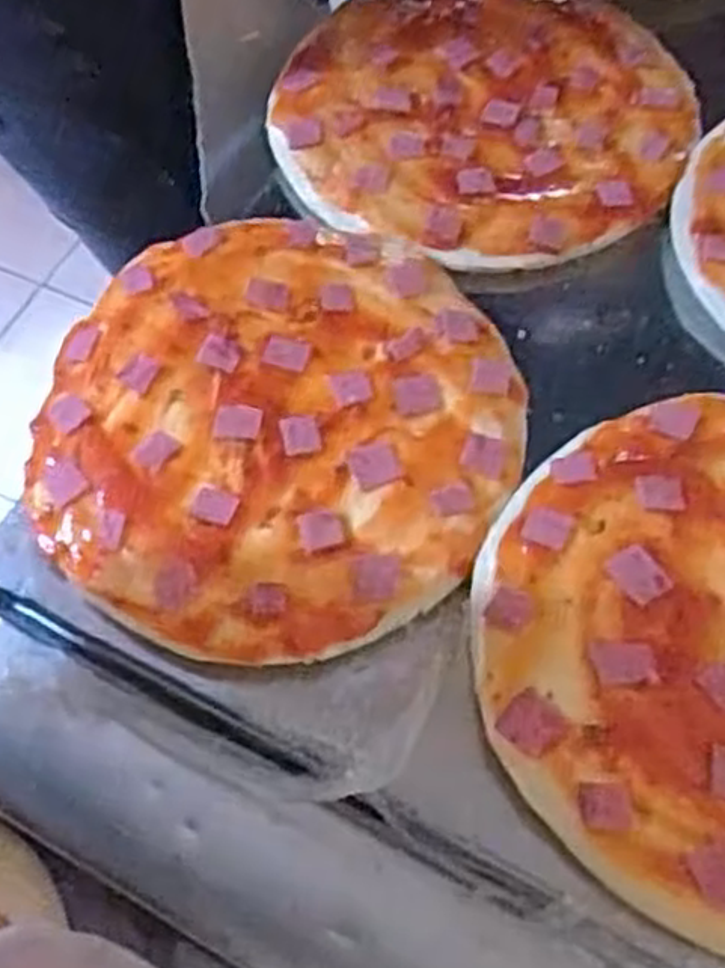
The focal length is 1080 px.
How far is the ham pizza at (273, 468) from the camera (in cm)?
44.4
